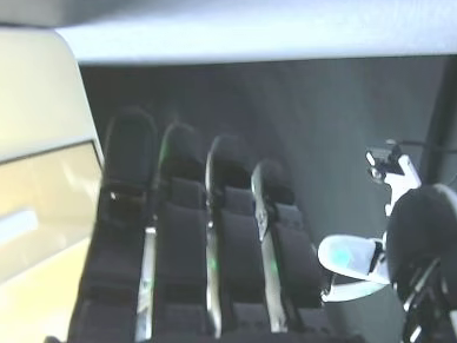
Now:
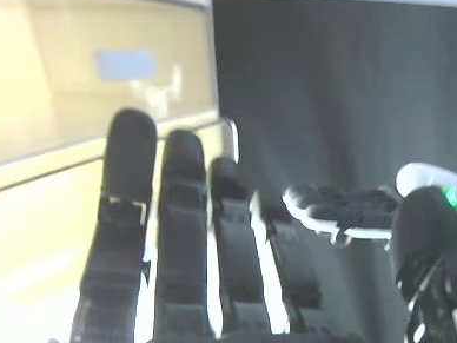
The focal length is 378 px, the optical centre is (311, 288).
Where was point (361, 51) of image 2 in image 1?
[294, 106]
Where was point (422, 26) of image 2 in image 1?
[346, 78]
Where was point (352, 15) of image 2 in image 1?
[281, 76]
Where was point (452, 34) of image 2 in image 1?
[375, 81]
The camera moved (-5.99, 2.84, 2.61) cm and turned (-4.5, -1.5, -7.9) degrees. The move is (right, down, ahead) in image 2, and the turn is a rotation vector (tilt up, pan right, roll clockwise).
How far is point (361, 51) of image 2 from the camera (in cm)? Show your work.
In image 1: (294, 106)
Lens distortion: too large to triangulate
Depth ≈ 76.3 cm
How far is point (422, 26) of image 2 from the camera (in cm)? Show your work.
In image 1: (346, 78)
Lens distortion: too large to triangulate
Depth ≈ 71.2 cm
